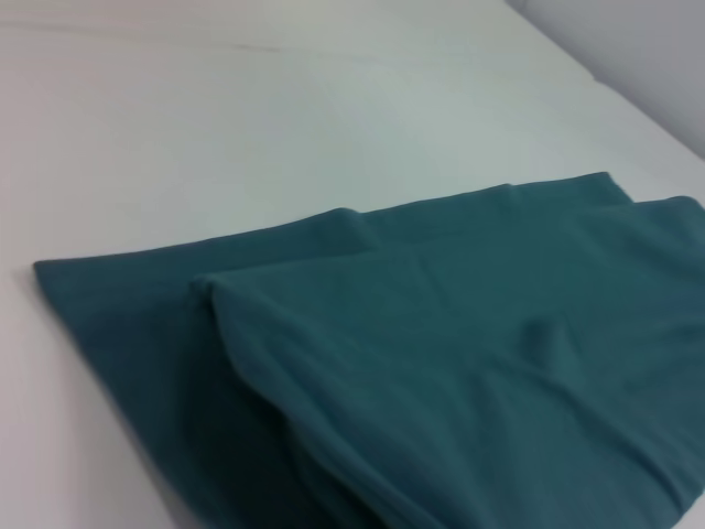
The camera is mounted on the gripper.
> Not the pixel distance, the real one: how far is the surface at (340, 414) from the surface at (251, 181)? In millimetres, please. Number only.
174
> What's the distance from my viewpoint to the surface at (340, 414)? In millimetres, please. Number only.
282
> Which has the lower depth value, the surface at (199, 439) or the surface at (227, 171)?
surface at (199, 439)
> The surface at (350, 177) is how far from the camera? In millimetres, please. Number only.
455
> Is it the case that the surface at (251, 181) is closer to the camera than the surface at (408, 151)? (Y/N)
Y
> I want to know how far the surface at (403, 24) is from the surface at (408, 151). In millimetres, please. Number only.
285
> Estimate depth: the surface at (403, 24). In millimetres, please. Number only.
743
